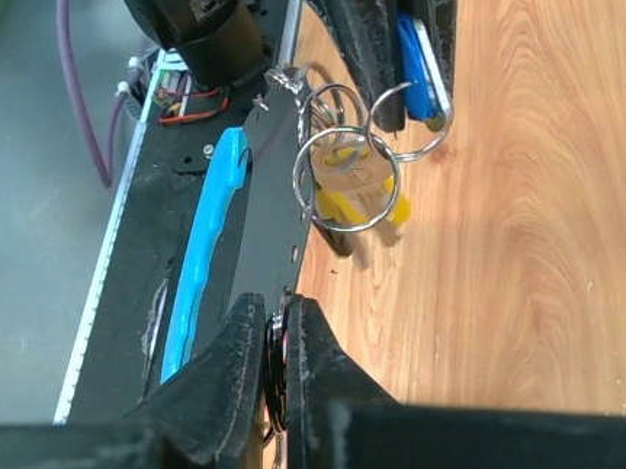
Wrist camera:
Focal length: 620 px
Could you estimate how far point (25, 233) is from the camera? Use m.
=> 0.497 m.
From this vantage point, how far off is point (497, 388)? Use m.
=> 0.337 m.
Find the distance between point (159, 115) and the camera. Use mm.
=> 511 mm.
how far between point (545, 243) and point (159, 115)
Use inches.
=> 12.4 in.
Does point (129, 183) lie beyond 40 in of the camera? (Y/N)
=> N.
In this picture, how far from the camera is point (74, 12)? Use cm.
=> 61.8 cm.
